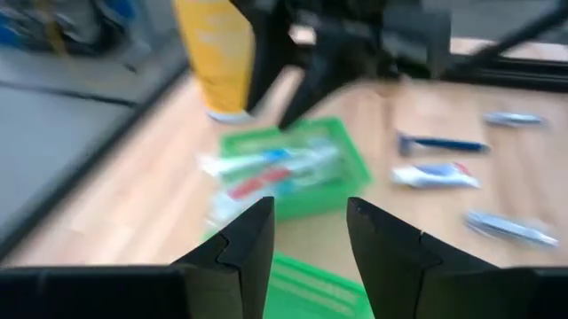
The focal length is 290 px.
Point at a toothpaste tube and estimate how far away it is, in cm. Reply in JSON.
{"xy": [448, 174], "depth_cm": 35.2}
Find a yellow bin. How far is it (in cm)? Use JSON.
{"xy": [216, 30], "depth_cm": 35.2}
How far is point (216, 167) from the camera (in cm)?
30.7
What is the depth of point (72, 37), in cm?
237.7
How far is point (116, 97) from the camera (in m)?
2.07
